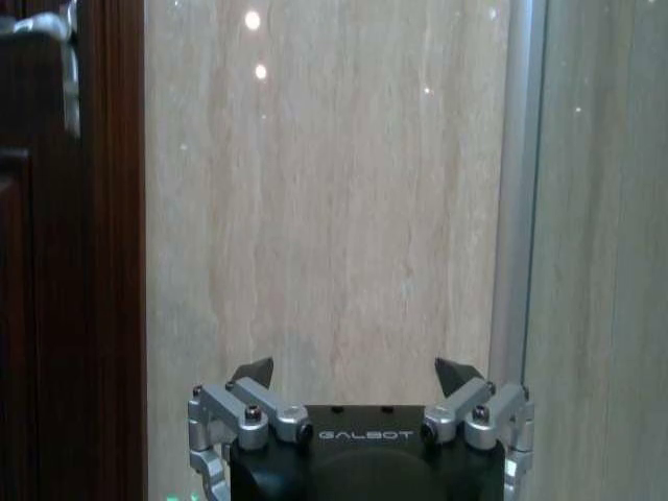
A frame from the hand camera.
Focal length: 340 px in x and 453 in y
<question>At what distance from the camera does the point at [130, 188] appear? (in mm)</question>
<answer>415</answer>
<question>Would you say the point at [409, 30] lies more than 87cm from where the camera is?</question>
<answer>no</answer>
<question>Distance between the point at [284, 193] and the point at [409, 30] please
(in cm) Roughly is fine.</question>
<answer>25</answer>
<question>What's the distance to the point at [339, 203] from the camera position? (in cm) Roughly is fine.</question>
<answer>49</answer>
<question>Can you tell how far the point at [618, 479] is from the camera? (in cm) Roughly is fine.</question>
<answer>62</answer>
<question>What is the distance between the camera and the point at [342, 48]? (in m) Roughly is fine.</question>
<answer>0.47</answer>
